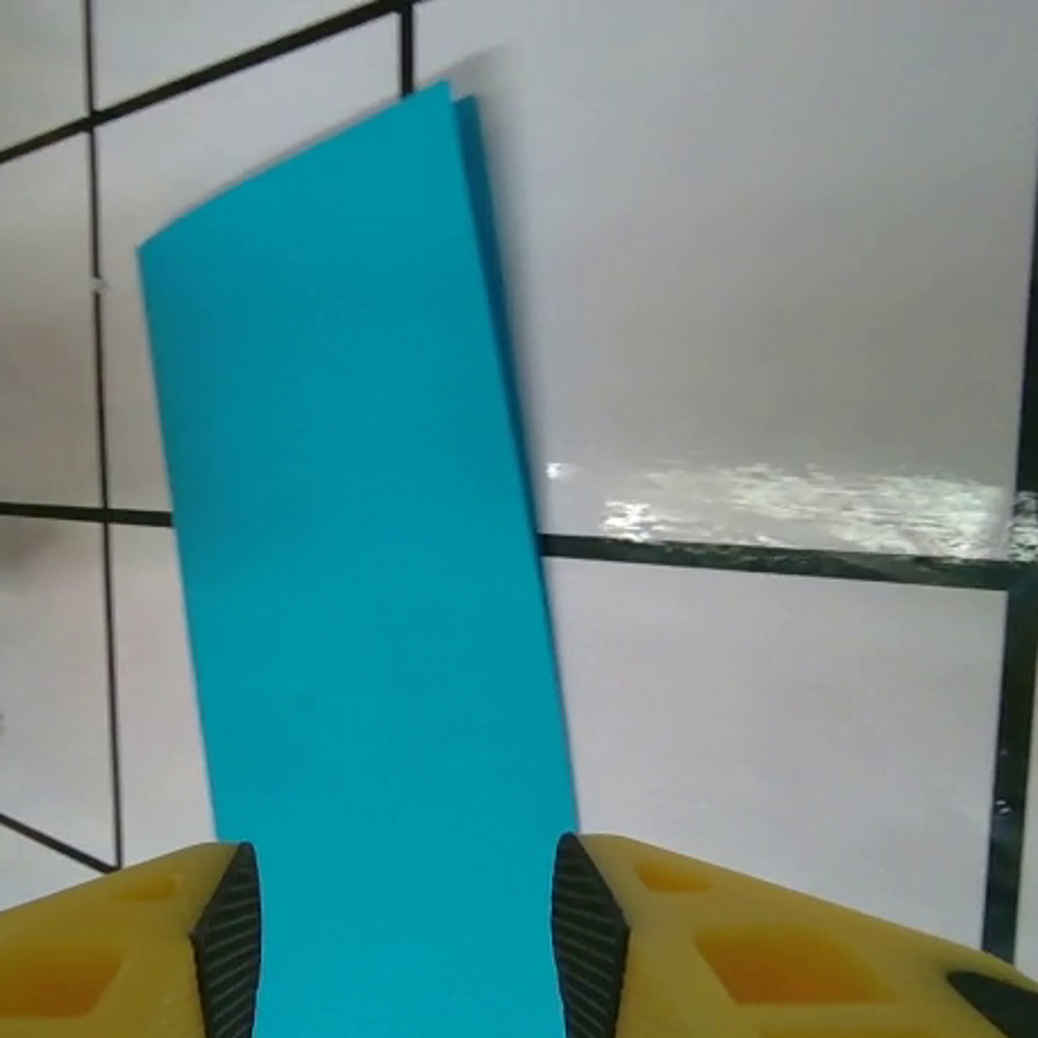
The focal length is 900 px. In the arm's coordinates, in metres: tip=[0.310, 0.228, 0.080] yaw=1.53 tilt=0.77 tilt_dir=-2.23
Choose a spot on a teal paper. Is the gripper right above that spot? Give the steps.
Teal paper: pixel (375, 657)
Going straight down, the gripper lands at: (667, 744)
Offset right in the picture ~ -0.061 m
Offset up in the picture ~ 0.010 m
Picture right, in the arm's axes = (cos(yaw), sin(yaw)) = (cos(1.53), sin(1.53)) = (0.041, 0.999)
Picture up, in the arm's axes = (-sin(yaw), cos(yaw)) = (-0.999, 0.041)
Move = offset right * picture right + offset up * picture up = -0.061 * (0.041, 0.999) + 0.010 * (-0.999, 0.041) = (-0.012, -0.061) m
Goal = tip + move = (0.310, 0.228) + (-0.012, -0.061) = (0.298, 0.167) m
Distance to move = sqrt((-0.012)**2 + (-0.061)**2) = 0.062 m
Lined up (within 0.02 m)? 0.062 >= 0.02, so no
